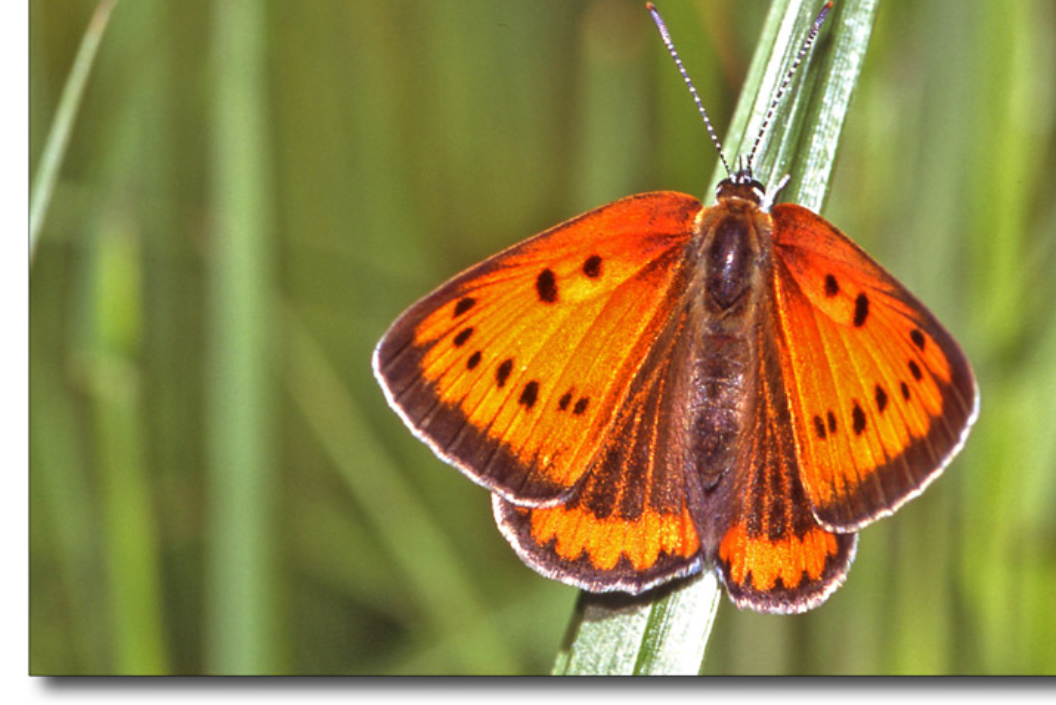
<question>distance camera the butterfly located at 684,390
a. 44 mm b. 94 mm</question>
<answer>b.</answer>
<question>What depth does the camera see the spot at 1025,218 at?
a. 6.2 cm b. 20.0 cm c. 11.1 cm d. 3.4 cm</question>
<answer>c.</answer>
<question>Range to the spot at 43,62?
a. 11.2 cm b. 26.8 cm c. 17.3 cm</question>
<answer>a.</answer>
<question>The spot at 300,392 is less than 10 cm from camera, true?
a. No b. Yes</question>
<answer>a.</answer>
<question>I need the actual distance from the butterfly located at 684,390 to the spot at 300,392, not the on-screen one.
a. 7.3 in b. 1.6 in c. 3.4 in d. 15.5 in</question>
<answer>b.</answer>
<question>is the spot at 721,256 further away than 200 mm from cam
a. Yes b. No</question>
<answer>b.</answer>
